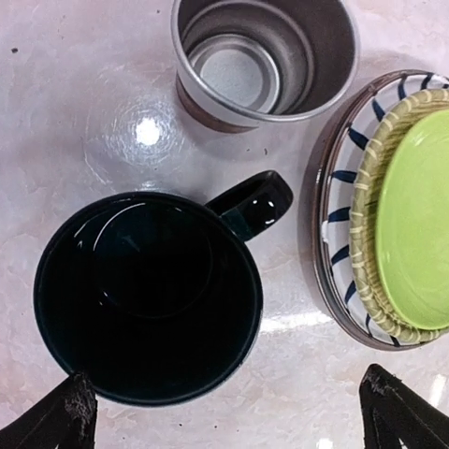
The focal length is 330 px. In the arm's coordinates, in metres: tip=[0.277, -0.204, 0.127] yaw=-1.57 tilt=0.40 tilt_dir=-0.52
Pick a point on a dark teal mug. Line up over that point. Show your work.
Dark teal mug: pixel (147, 300)
Where the gripper would land: (189, 289)
Offset right in the picture ≈ -0.027 m
Offset up in the picture ≈ -0.007 m
Picture right, in the arm's axes = (cos(yaw), sin(yaw)) = (cos(-1.57), sin(-1.57)) = (0.001, -1.000)
Picture up, in the arm's axes = (-sin(yaw), cos(yaw)) = (1.000, 0.001)
Move = offset right · picture right + offset up · picture up = -0.027 · (0.001, -1.000) + (-0.007) · (1.000, 0.001) = (-0.007, 0.027) m
Target = tip + move = (0.277, -0.204) + (-0.007, 0.027) = (0.270, -0.177) m
Length of the move = √((-0.007)² + 0.027²) = 0.028 m
Lined up already (within 0.02 m)? 0.028 ≥ 0.02, so no
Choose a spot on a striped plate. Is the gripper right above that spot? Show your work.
Striped plate: pixel (343, 188)
Where the gripper would land: (189, 289)
Offset right in the picture ≈ 0.085 m
Offset up in the picture ≈ 0.059 m
Picture right, in the arm's axes = (cos(yaw), sin(yaw)) = (cos(-1.57), sin(-1.57)) = (0.001, -1.000)
Picture up, in the arm's axes = (-sin(yaw), cos(yaw)) = (1.000, 0.001)
Move = offset right · picture right + offset up · picture up = 0.085 · (0.001, -1.000) + 0.059 · (1.000, 0.001) = (0.059, -0.085) m
Target = tip + move = (0.277, -0.204) + (0.059, -0.085) = (0.336, -0.289) m
Length of the move = √(0.059² + (-0.085)²) = 0.103 m
Lined up (within 0.02 m)? 0.103 ≥ 0.02, so no
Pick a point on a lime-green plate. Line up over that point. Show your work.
Lime-green plate: pixel (441, 219)
Where the gripper would land: (189, 289)
Offset right in the picture ≈ 0.167 m
Offset up in the picture ≈ 0.039 m
Picture right, in the arm's axes = (cos(yaw), sin(yaw)) = (cos(-1.57), sin(-1.57)) = (0.001, -1.000)
Picture up, in the arm's axes = (-sin(yaw), cos(yaw)) = (1.000, 0.001)
Move = offset right · picture right + offset up · picture up = 0.167 · (0.001, -1.000) + 0.039 · (1.000, 0.001) = (0.039, -0.167) m
Target = tip + move = (0.277, -0.204) + (0.039, -0.167) = (0.316, -0.371) m
Length of the move = √(0.039² + (-0.167)²) = 0.171 m
Lined up already (within 0.02 m)? 0.171 ≥ 0.02, so no
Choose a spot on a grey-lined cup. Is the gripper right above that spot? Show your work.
Grey-lined cup: pixel (264, 61)
Where the gripper would land: (189, 289)
Offset right in the picture ≈ 0.051 m
Offset up in the picture ≈ 0.142 m
Picture right, in the arm's axes = (cos(yaw), sin(yaw)) = (cos(-1.57), sin(-1.57)) = (0.001, -1.000)
Picture up, in the arm's axes = (-sin(yaw), cos(yaw)) = (1.000, 0.001)
Move = offset right · picture right + offset up · picture up = 0.051 · (0.001, -1.000) + 0.142 · (1.000, 0.001) = (0.142, -0.051) m
Target = tip + move = (0.277, -0.204) + (0.142, -0.051) = (0.419, -0.255) m
Length of the move = √(0.142² + (-0.051)²) = 0.151 m
Lined up (within 0.02 m)? 0.151 ≥ 0.02, so no
